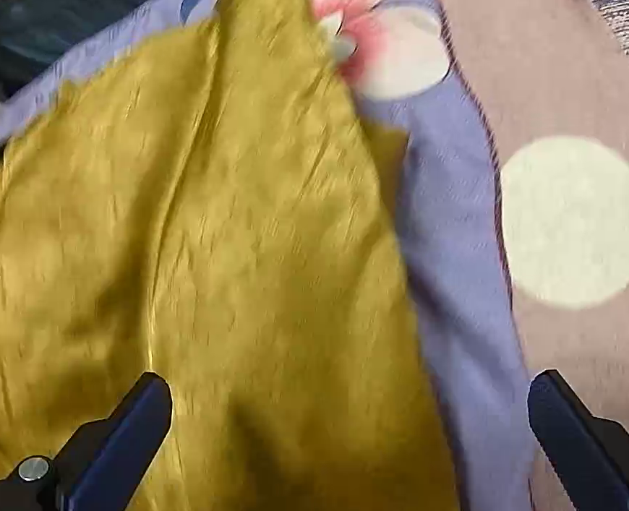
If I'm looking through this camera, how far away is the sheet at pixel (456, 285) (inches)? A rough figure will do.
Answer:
~7in
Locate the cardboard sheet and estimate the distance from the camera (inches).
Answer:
not found
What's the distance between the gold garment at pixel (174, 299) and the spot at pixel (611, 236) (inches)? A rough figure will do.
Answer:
~7in
